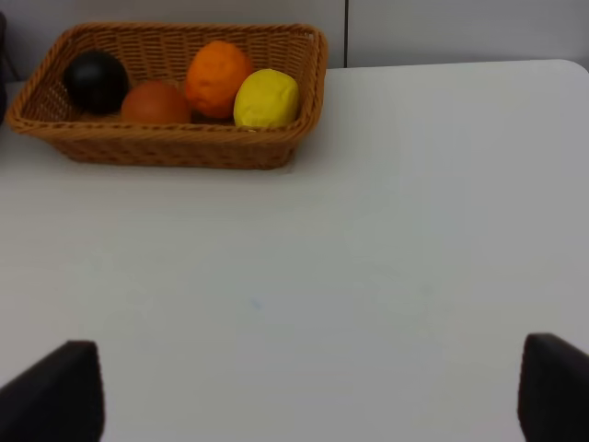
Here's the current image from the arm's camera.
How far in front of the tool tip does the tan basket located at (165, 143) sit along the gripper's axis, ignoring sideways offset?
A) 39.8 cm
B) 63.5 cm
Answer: A
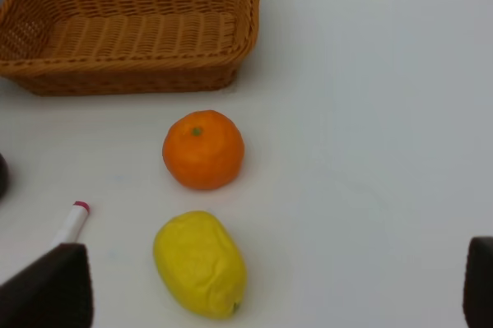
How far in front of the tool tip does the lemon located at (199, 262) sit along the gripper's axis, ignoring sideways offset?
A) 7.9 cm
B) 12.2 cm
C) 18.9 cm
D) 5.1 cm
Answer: C
